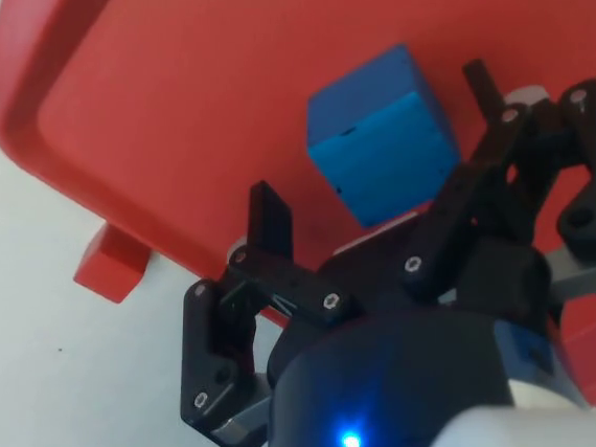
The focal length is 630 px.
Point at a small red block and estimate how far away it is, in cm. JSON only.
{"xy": [110, 265], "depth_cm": 32.9}
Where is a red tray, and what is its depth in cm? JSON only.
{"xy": [183, 73], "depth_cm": 28.9}
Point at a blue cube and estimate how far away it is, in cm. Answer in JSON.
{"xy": [381, 150], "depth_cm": 23.5}
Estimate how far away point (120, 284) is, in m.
0.337
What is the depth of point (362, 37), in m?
0.274
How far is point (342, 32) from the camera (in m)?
0.273
